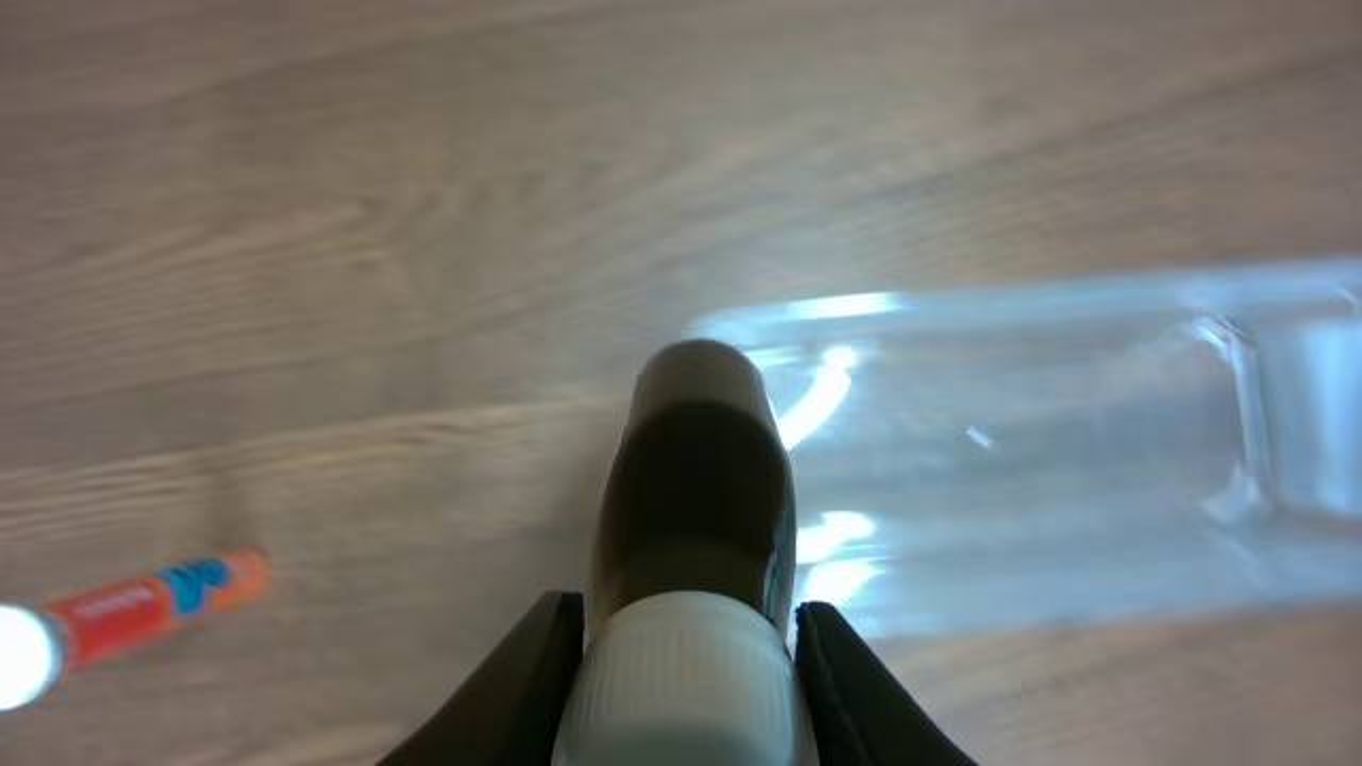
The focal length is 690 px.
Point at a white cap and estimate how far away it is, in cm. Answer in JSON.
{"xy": [684, 698], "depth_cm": 6.8}
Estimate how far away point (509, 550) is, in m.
0.37
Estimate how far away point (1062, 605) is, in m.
0.37
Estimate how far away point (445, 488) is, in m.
0.37
